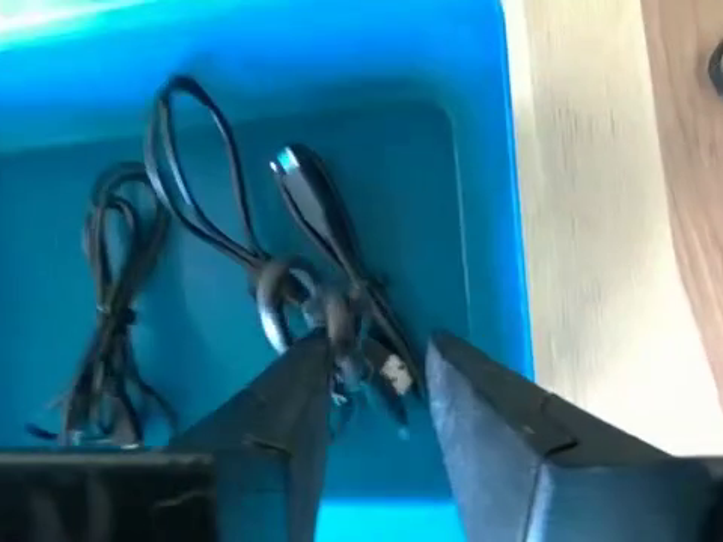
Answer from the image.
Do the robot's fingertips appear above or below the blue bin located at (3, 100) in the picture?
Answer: below
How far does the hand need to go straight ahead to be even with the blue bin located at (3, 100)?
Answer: ~9.9 centimetres
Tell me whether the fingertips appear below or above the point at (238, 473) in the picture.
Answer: above
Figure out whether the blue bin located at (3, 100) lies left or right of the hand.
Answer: left
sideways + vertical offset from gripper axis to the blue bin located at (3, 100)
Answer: left by 13.9 centimetres, up by 5.6 centimetres
